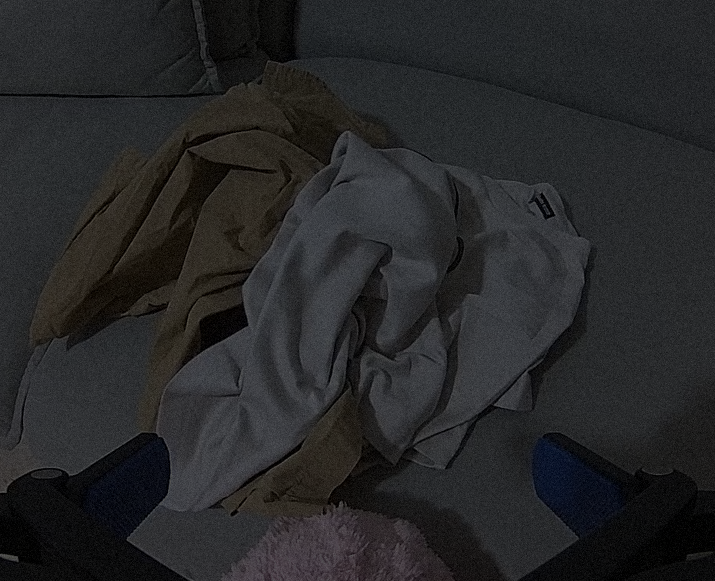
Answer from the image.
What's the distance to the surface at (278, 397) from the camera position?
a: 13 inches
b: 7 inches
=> a
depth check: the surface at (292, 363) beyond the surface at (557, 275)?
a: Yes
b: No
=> b
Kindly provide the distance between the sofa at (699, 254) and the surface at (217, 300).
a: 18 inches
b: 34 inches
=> a
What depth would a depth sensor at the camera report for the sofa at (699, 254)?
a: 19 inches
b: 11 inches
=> a
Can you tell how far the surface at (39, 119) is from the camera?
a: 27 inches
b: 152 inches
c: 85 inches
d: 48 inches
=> a
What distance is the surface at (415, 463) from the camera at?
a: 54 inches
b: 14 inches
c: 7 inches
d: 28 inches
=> b
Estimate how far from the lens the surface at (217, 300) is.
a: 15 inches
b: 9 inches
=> a
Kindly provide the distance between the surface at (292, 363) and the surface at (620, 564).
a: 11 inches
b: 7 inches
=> a
